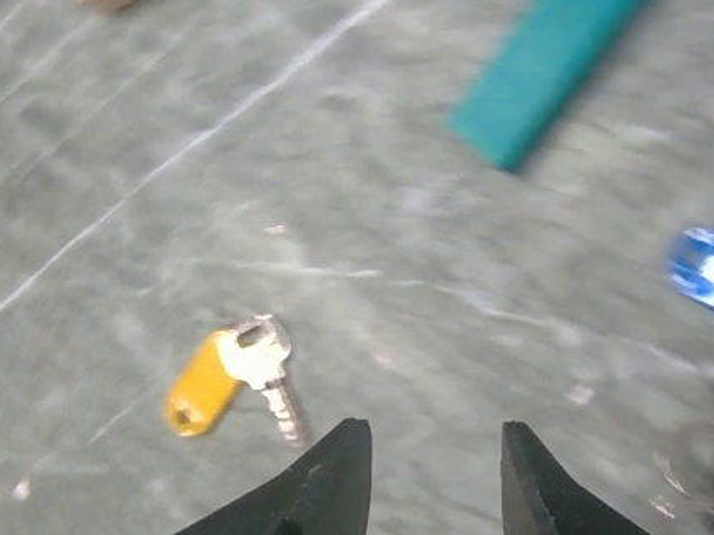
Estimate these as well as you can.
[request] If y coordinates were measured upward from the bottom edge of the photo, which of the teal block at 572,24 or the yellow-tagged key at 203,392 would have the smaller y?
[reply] the yellow-tagged key
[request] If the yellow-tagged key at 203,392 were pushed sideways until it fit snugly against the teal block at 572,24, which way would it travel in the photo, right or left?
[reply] right
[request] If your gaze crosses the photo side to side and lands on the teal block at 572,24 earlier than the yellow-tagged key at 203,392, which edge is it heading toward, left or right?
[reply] left
